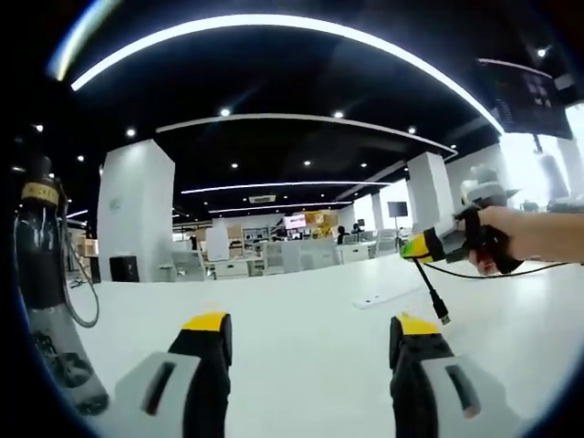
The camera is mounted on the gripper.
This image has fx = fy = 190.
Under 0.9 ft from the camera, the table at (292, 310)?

Nope.

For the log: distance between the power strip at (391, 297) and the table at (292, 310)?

0.8 ft.

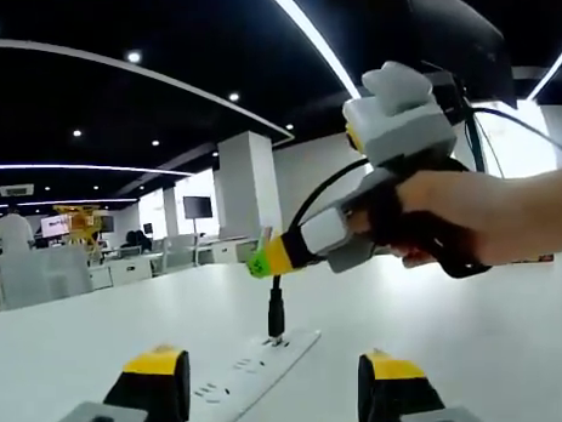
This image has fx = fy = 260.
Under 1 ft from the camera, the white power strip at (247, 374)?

Yep.

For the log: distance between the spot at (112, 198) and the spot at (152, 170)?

4.3 ft.

